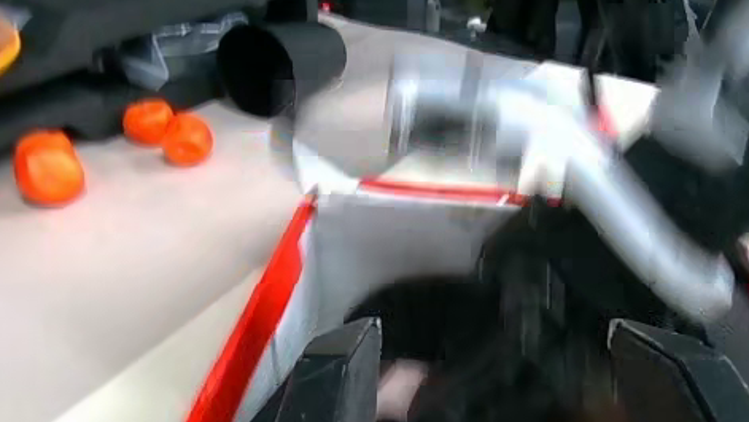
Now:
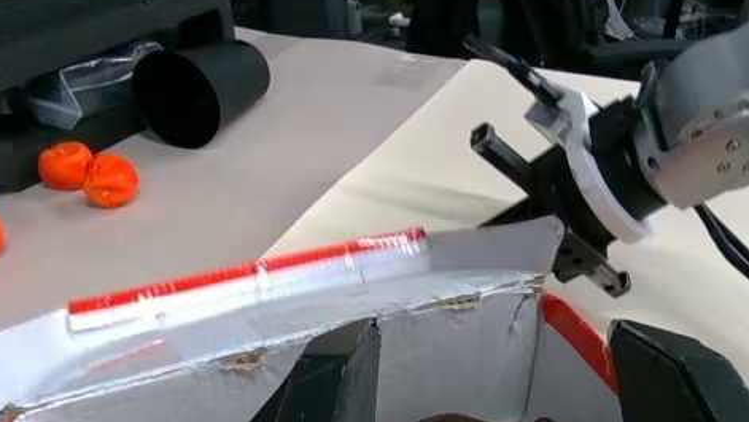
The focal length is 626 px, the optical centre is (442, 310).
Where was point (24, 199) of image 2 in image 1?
[107, 150]
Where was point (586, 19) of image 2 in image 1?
[664, 36]
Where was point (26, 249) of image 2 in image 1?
[103, 195]
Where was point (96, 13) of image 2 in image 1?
out of view
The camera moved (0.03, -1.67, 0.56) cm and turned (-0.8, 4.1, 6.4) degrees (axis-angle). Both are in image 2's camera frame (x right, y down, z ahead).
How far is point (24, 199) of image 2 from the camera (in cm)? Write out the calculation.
In image 1: (107, 150)
Lens distortion: small
Without the rotation = (107, 150) rotated by (0.8, -4.1, -6.4) degrees = (28, 176)
Disparity in y = 176 - 199 = -23 px
Pixels from centre = 176 - 310 = -134 px
Depth = (focal length * move down - pixels from centre * move ahead) / disparity = (626 * (-1.67) - (-134) * 0.56) / (-23) = (-1045.42 - (-75.04)) / (-23) = -970.38 / (-23) = 42.2 cm
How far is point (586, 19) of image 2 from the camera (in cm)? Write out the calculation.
In image 1: (664, 36)
Lens distortion: small
Without the rotation = (664, 36) rotated by (0.8, -4.1, -6.4) degrees = (584, 11)
Disparity in y = 11 - 19 = -8 px, too small to triangulate
Depth by eye ~ 101.0 cm
